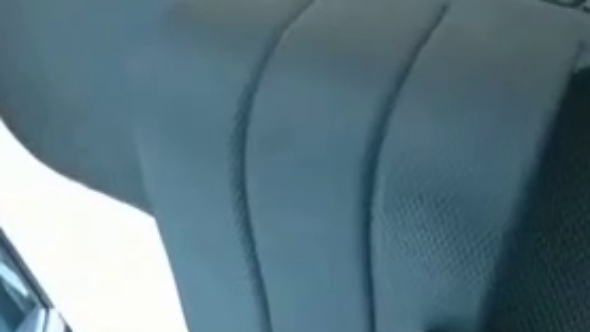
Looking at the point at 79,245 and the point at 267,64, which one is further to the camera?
the point at 79,245

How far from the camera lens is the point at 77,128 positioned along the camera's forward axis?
8.53 inches

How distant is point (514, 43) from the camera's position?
10.5cm

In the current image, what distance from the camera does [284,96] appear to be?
11.5 centimetres

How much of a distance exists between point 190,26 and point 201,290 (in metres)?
0.052

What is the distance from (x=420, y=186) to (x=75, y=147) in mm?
147

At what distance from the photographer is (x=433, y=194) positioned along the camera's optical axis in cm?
10.1

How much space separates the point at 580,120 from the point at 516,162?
22 millimetres

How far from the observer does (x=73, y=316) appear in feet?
1.188

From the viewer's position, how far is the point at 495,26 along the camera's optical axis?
10.9 cm

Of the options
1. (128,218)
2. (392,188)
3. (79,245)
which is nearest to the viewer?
(392,188)

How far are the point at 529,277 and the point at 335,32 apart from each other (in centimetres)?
5.5

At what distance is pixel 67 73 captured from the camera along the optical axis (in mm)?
206

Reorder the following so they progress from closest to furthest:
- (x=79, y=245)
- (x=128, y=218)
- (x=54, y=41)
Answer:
1. (x=54, y=41)
2. (x=128, y=218)
3. (x=79, y=245)

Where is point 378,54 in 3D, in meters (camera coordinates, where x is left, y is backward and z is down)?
(-0.013, -0.109, -0.017)

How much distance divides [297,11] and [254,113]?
0.064 ft

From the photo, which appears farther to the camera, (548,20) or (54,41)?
(54,41)

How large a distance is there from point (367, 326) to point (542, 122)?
4.7cm

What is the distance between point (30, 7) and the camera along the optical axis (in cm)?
20.1

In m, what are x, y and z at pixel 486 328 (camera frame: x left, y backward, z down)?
(-0.030, -0.102, 0.025)

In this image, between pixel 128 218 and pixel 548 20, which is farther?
pixel 128 218

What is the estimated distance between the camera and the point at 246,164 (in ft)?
0.404

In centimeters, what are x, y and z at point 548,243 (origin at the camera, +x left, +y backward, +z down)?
(-4.5, -11.7, 1.4)
